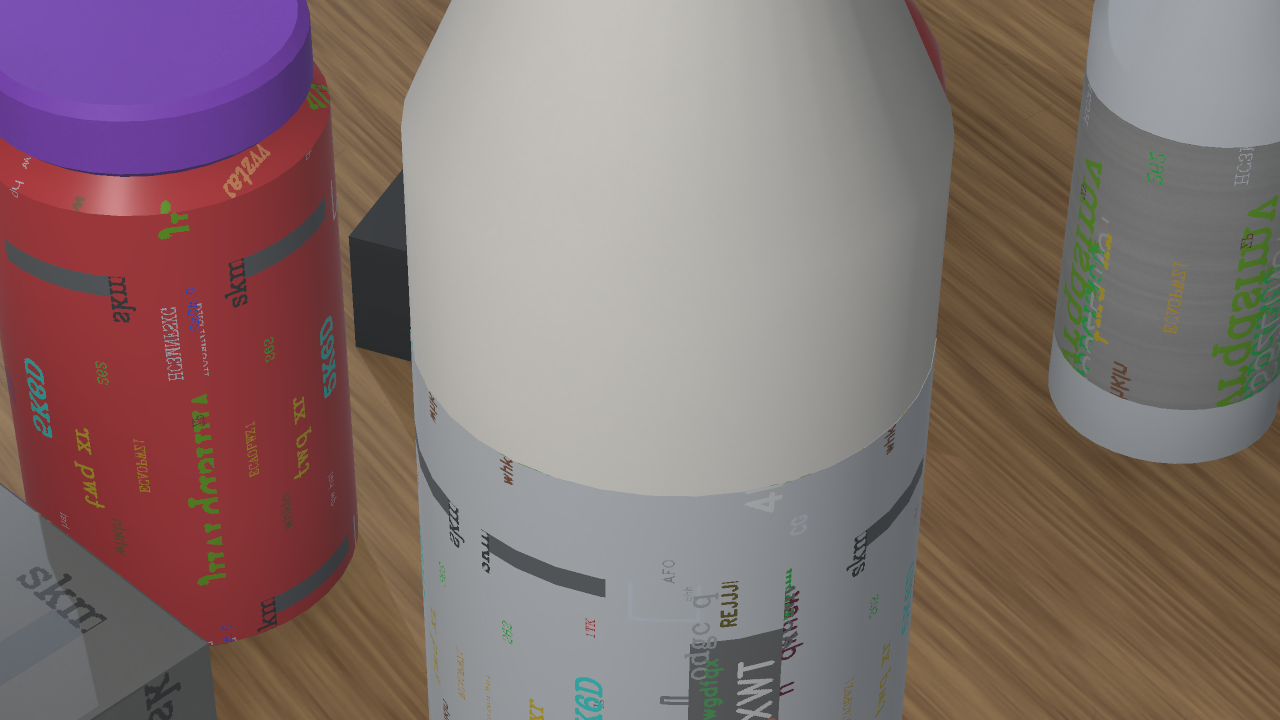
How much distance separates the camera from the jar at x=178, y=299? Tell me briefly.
Close to 54.0 cm.
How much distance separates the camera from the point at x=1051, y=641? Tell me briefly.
Close to 60.5 cm.
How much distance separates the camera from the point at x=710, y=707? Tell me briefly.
Close to 43.9 cm.
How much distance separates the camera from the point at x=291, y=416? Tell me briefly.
Close to 57.0 cm.
